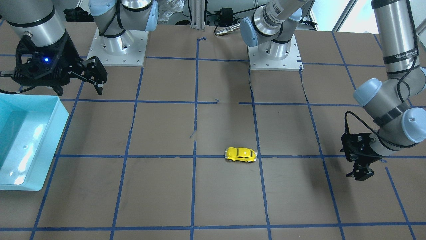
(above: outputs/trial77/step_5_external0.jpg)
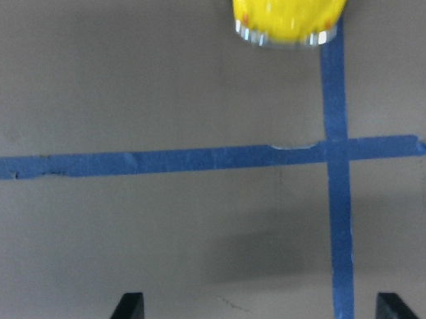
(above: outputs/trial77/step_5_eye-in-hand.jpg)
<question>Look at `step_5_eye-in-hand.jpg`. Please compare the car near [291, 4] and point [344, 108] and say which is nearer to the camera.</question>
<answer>The car near [291, 4] sits closer.</answer>
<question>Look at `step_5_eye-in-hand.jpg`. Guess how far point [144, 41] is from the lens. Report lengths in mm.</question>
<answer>Depth: 169 mm.</answer>
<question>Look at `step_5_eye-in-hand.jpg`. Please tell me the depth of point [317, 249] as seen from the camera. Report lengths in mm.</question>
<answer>Around 176 mm.</answer>
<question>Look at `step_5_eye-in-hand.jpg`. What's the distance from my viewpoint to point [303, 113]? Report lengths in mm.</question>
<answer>171 mm or so.</answer>
